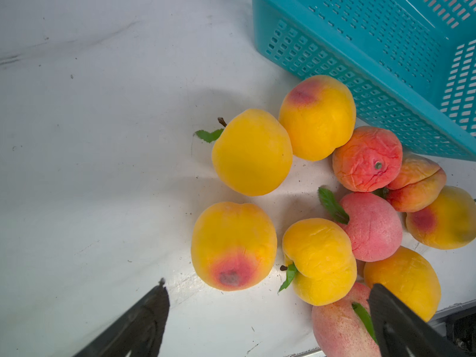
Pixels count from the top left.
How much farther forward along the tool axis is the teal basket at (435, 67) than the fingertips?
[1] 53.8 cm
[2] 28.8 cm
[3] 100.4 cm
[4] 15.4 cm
2
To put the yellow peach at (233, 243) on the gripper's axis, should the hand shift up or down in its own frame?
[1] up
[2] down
2
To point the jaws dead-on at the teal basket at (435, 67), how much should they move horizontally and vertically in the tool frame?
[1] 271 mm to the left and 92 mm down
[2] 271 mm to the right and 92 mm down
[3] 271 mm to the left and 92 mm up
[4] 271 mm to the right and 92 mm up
4
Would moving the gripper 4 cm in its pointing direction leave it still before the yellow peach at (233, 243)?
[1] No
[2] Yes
2
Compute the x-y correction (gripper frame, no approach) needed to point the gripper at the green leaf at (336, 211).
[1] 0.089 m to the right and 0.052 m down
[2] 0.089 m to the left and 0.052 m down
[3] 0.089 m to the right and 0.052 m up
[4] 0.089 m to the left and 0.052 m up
1
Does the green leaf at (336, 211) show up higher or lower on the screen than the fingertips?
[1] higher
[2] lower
1
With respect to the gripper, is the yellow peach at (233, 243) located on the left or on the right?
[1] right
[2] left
2
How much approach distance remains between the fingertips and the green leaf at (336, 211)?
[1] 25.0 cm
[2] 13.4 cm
2
